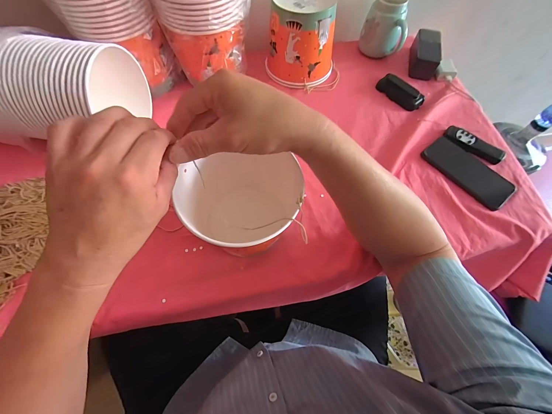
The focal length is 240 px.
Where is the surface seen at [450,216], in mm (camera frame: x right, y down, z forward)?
(315, 16, 426)

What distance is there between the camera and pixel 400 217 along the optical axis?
283 mm

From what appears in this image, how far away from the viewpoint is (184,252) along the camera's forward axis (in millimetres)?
387

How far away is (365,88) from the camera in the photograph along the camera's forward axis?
0.558 m

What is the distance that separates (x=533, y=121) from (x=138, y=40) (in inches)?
52.29

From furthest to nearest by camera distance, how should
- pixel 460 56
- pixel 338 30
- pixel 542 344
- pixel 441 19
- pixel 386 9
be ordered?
1. pixel 460 56
2. pixel 441 19
3. pixel 338 30
4. pixel 386 9
5. pixel 542 344

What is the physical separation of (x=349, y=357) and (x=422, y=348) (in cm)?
13.5

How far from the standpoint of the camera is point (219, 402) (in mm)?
301

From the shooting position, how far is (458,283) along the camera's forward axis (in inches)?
10.24

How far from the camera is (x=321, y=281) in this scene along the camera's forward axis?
36.6 cm

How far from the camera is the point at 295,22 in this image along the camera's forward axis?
0.460 meters

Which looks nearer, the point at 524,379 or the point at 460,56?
the point at 524,379

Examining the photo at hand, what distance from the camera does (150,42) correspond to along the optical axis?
17.67 inches

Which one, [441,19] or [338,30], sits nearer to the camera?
[338,30]

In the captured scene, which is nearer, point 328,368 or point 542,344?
point 328,368

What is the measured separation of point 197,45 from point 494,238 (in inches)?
25.48

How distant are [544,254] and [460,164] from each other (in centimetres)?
21.5

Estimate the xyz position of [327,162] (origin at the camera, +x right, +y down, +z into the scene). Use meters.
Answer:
(0.054, -0.046, 0.245)

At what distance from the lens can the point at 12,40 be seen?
13.38 inches

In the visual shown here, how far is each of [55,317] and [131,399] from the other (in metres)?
0.501

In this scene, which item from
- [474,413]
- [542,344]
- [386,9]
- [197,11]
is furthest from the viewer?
[386,9]

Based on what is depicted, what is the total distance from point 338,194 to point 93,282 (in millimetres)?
263

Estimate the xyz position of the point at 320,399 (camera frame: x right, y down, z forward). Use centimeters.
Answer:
(5.8, 24.9, 30.5)
